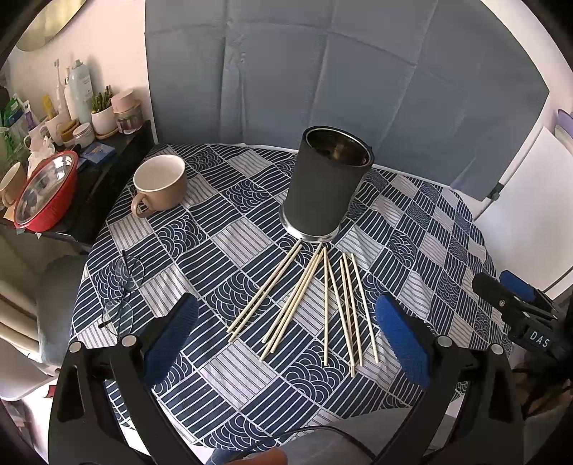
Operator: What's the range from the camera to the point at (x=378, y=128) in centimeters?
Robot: 46.4 cm
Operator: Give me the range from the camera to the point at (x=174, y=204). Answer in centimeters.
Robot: 35.9 cm
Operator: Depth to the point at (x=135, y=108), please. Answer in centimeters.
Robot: 35.7 cm
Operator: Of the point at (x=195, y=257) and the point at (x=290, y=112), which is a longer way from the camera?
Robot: the point at (x=290, y=112)
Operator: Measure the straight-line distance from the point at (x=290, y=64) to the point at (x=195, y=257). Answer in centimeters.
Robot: 40.8 cm
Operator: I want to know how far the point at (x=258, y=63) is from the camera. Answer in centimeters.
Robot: 34.5 cm
